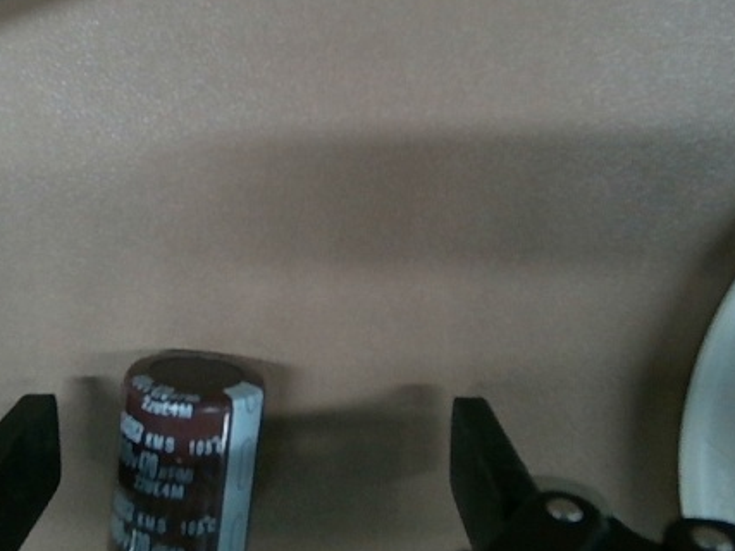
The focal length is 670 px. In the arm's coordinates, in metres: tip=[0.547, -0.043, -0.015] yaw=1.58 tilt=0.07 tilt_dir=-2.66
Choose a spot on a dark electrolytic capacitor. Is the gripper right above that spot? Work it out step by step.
Dark electrolytic capacitor: at (190, 424)
Going straight down, the gripper lands at: (254, 433)
Gap right in the picture ≈ -0.010 m
Gap up in the picture ≈ 0.015 m
Picture right, in the arm's axes = (cos(yaw), sin(yaw)) = (cos(1.58), sin(1.58)) = (-0.009, 1.000)
Picture up, in the arm's axes = (-sin(yaw), cos(yaw)) = (-1.000, -0.009)
Move = gap right × picture right + gap up × picture up = -0.010 × (-0.009, 1.000) + 0.015 × (-1.000, -0.009) = (-0.015, -0.010) m
New position = tip + move = (0.547, -0.043) + (-0.015, -0.010) = (0.532, -0.053) m
Length of the move = √((-0.015)² + (-0.010)²) = 0.018 m
Lined up (within 0.02 m)? 0.018 < 0.02, so yes
